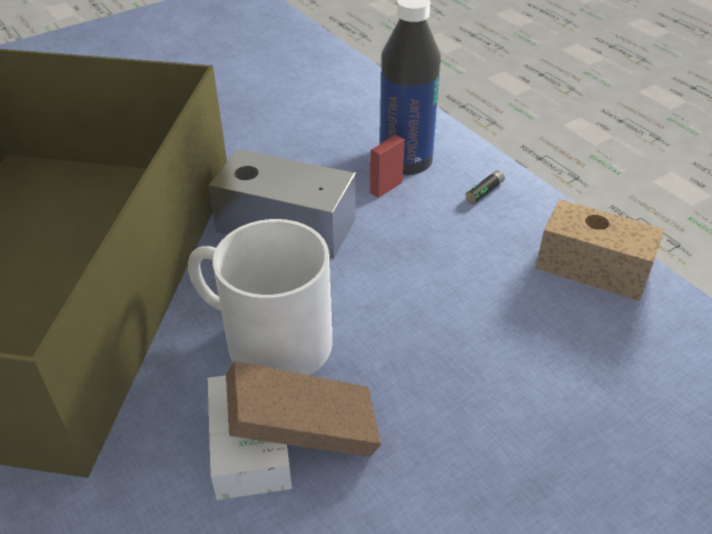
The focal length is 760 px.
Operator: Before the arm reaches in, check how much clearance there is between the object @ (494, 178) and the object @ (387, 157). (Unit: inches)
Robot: About 2.7 inches.
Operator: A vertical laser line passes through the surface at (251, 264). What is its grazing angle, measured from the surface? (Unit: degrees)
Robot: About 0 deg.
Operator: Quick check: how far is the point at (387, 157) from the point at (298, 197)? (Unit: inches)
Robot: About 4.5 inches.
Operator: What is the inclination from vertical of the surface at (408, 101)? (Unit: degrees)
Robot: About 0 deg.
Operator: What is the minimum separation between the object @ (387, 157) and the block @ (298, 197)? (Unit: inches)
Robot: About 1.6 inches.
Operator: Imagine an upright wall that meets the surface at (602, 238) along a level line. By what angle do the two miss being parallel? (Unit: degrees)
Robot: About 90 deg.
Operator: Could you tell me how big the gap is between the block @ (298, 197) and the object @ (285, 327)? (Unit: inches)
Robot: About 2.7 inches.
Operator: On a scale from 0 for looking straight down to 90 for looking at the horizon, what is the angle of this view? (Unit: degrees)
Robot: About 47 deg.
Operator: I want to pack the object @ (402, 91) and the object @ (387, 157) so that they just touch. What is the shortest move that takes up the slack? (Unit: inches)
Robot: About 0.3 inches.
